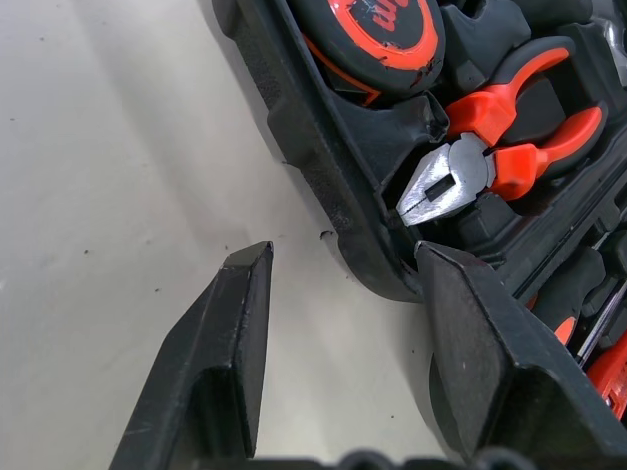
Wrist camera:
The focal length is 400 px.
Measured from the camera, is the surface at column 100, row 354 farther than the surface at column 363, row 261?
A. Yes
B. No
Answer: B.
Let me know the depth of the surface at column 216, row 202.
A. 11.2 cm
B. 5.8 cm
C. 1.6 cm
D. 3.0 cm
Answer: A.
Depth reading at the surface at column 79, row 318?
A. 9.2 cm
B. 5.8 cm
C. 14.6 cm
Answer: A.
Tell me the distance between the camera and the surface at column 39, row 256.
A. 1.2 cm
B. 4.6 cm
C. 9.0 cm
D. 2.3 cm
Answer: C.
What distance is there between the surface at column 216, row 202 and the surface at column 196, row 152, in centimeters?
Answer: 1.5 cm
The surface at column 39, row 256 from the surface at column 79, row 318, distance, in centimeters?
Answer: 1.7 cm
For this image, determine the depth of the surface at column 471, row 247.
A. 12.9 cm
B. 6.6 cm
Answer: A.
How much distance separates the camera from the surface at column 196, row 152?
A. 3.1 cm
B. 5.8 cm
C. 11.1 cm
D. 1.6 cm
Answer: C.
